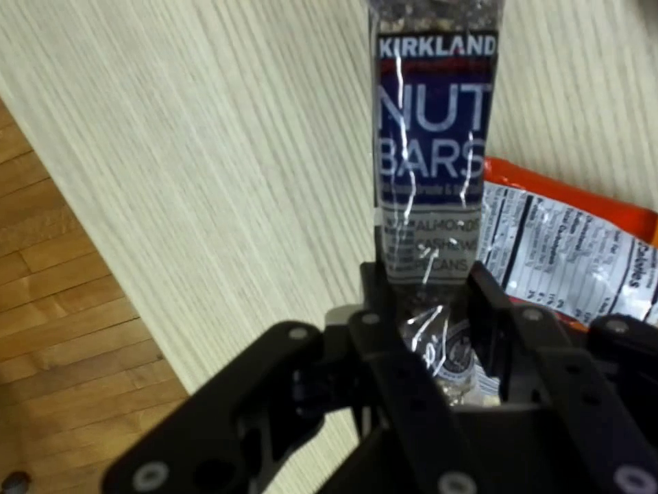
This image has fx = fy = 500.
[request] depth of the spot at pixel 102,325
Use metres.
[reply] Approx. 1.158 m
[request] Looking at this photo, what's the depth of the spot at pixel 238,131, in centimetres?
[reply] Approx. 22.7 cm
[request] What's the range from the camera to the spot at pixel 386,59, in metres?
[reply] Approx. 0.134 m
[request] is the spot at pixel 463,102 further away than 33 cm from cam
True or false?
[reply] False
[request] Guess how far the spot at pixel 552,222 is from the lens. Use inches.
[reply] Approx. 7.7 in
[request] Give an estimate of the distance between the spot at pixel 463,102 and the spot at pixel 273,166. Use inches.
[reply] Approx. 4.5 in
